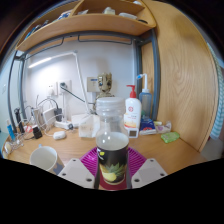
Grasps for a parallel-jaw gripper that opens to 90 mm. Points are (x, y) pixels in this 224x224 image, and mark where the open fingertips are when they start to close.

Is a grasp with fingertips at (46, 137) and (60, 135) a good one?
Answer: No

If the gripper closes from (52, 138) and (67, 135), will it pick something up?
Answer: Yes

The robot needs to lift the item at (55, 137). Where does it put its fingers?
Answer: [[52, 137], [67, 135]]

